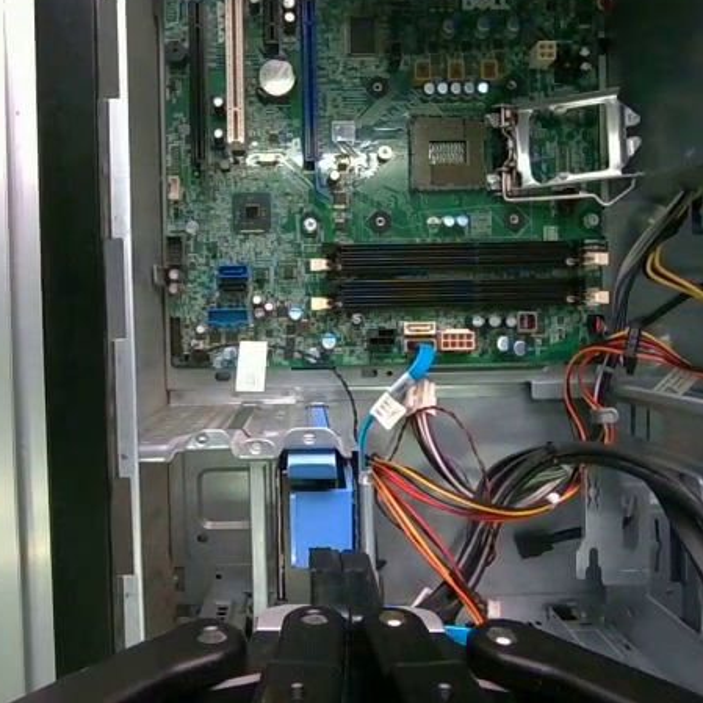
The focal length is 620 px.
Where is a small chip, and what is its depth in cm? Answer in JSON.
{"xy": [360, 24], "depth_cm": 34.2}
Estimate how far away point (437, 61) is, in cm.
34.2
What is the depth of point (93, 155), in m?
0.19
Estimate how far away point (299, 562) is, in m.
0.21
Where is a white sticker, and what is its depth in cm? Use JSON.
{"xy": [252, 353], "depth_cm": 29.0}
